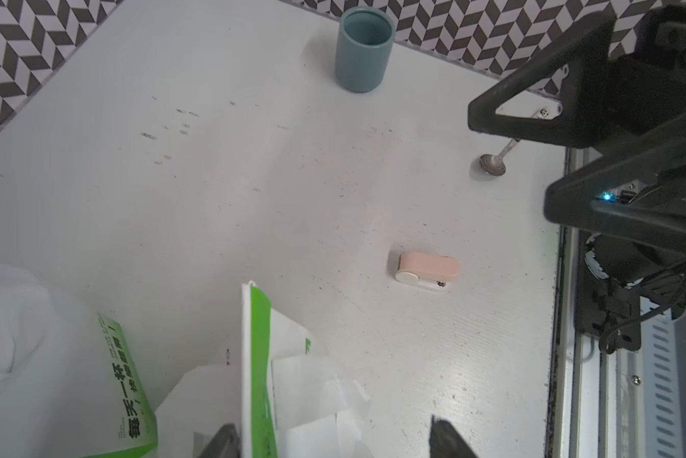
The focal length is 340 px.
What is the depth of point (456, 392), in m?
0.35
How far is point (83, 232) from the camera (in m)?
0.39
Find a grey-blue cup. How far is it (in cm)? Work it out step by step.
Location: (366, 30)
Endpoints: (337, 46), (389, 53)
Size in pixels = sqrt((389 - 337)^2 + (53 - 46)^2) = 52 px
Physical size: about 7.0 cm
Distance from the camera = focal length * physical size / size in pixels = 340 * 7.0 / 52 = 45.8 cm
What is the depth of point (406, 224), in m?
0.42
